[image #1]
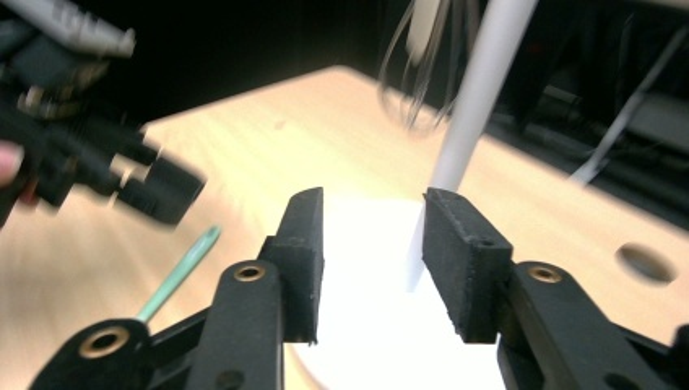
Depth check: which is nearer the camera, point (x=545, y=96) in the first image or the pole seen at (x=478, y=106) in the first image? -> The pole seen at (x=478, y=106) in the first image
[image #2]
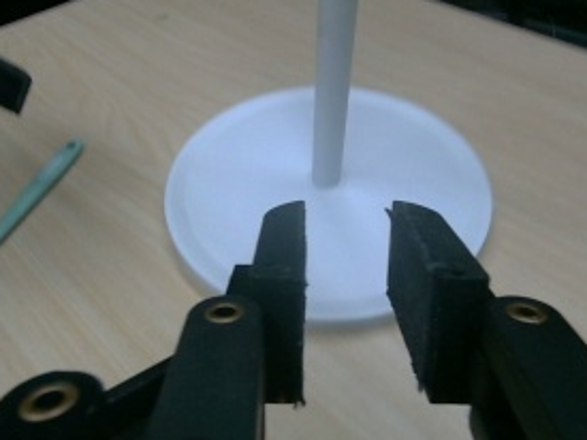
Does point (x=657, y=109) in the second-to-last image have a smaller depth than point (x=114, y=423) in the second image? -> Nope
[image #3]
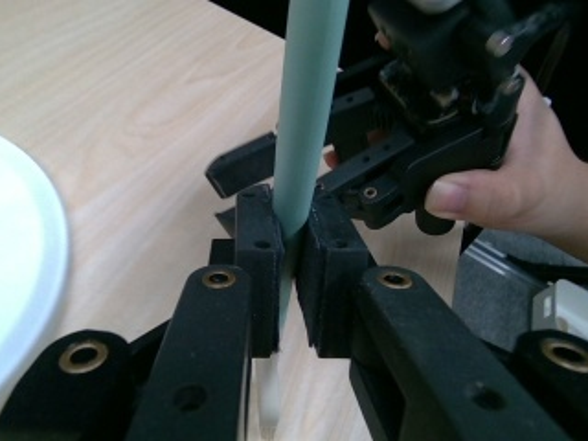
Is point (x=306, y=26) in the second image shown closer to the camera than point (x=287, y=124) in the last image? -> Nope
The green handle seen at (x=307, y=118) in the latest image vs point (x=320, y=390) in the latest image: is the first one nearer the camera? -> Yep
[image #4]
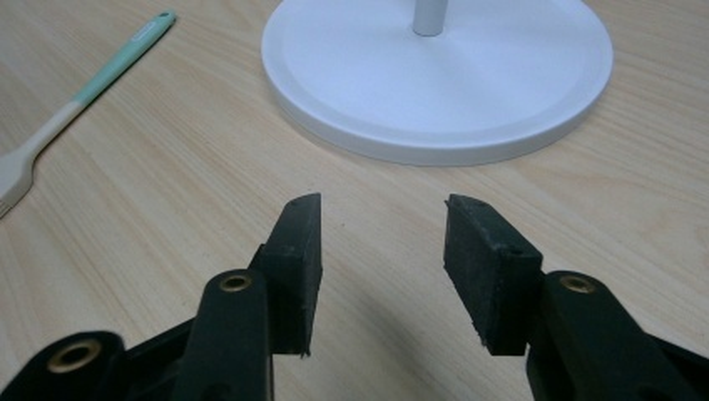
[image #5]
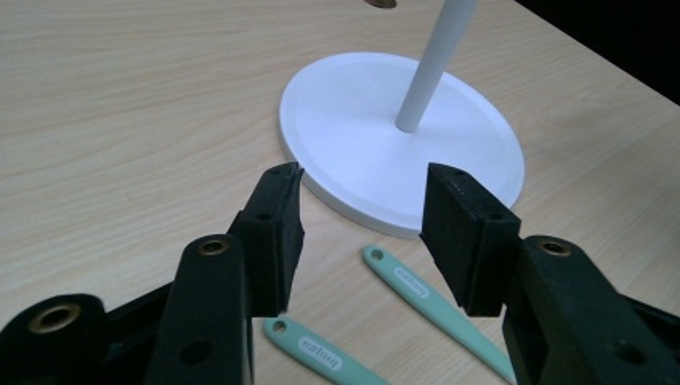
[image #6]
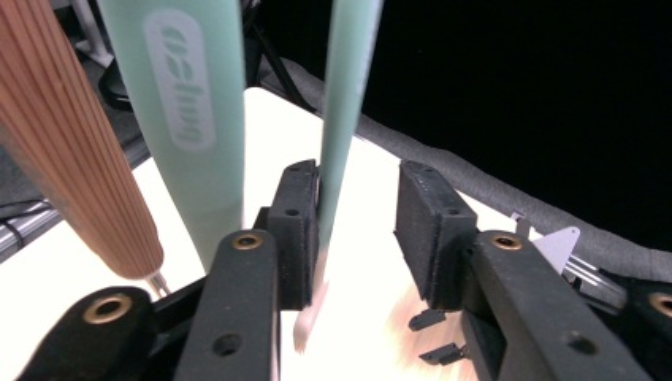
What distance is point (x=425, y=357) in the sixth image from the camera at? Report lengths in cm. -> 36 cm
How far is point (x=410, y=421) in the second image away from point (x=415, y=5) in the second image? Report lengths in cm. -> 43 cm
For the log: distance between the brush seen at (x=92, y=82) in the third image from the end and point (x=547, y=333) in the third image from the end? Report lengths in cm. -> 27 cm
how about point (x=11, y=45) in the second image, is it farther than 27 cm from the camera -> Yep
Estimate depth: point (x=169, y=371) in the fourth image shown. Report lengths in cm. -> 6 cm
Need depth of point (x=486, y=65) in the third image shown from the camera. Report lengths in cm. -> 15 cm
